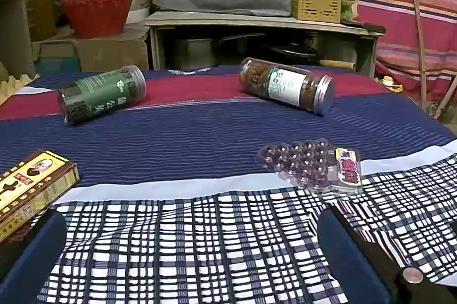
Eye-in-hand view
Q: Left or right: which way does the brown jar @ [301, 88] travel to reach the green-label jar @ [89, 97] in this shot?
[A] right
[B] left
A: B
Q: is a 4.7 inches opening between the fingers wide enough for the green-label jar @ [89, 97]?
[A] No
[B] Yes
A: B
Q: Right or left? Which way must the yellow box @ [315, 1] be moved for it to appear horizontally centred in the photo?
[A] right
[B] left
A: B
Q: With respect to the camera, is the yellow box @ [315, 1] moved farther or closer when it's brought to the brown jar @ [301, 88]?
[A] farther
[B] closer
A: B
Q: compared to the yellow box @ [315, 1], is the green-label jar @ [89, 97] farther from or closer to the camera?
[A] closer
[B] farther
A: A
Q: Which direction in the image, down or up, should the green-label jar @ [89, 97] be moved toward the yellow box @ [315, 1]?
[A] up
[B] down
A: A
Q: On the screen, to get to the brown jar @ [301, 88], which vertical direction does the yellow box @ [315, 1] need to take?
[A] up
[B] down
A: B
